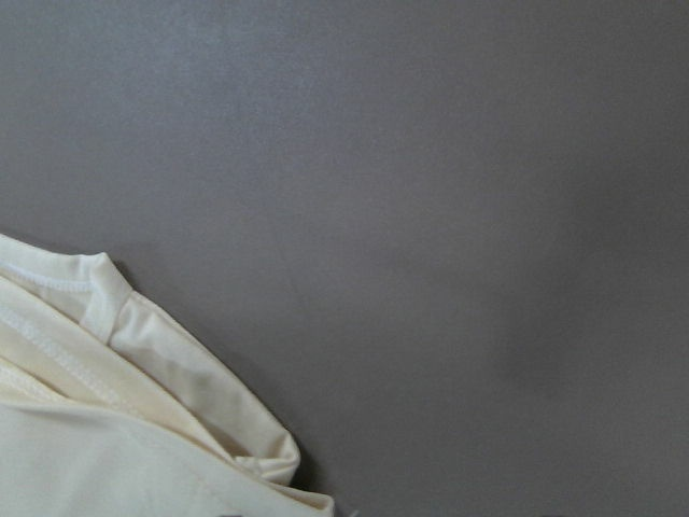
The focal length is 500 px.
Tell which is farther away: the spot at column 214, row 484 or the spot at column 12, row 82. the spot at column 12, row 82
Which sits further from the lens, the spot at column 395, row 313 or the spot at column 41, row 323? the spot at column 41, row 323
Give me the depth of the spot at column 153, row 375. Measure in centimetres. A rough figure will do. approximately 21 cm
